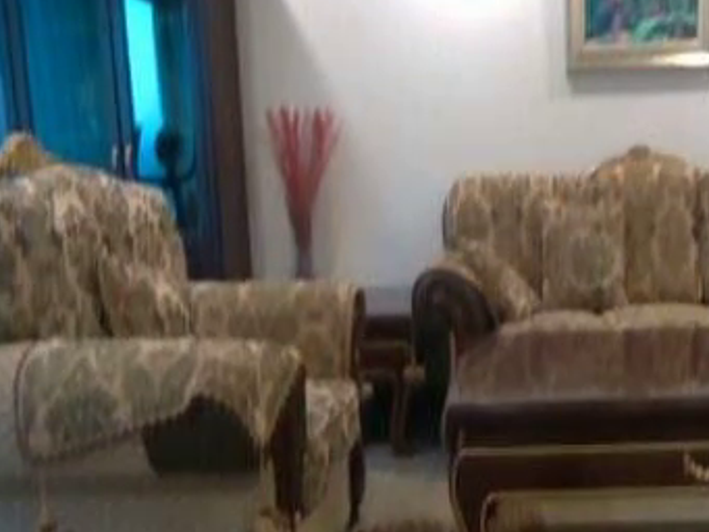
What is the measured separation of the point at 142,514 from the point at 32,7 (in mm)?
2666

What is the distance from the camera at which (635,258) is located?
3187 mm

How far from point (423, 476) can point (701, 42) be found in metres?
2.271

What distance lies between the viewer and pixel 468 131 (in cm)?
366.0

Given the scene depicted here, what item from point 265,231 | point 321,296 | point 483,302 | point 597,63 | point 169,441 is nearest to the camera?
point 169,441

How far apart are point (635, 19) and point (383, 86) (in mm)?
1365

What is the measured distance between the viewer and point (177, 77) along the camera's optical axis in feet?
11.896

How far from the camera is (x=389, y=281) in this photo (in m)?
3.786

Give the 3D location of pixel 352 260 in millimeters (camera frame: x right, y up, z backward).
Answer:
(4, 23, -3798)

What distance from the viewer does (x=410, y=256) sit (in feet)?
12.346

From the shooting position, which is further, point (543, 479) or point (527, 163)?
point (527, 163)

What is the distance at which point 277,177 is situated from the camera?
3914 mm

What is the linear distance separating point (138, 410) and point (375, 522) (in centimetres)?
116.4

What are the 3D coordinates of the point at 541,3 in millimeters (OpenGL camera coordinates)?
(997, 1048, -3537)

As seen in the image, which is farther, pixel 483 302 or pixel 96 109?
pixel 96 109

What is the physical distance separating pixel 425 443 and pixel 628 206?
1.356m

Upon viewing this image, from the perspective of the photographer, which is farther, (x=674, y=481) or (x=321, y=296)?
(x=321, y=296)

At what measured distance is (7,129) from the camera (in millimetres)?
3684

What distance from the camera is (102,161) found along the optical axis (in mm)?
3702

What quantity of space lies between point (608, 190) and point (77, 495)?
2.576 m

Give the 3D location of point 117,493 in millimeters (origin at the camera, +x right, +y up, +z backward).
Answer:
(-554, -408, -1688)

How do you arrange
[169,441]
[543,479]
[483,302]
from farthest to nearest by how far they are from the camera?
1. [483,302]
2. [543,479]
3. [169,441]

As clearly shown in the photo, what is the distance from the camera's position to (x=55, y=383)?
1584 millimetres
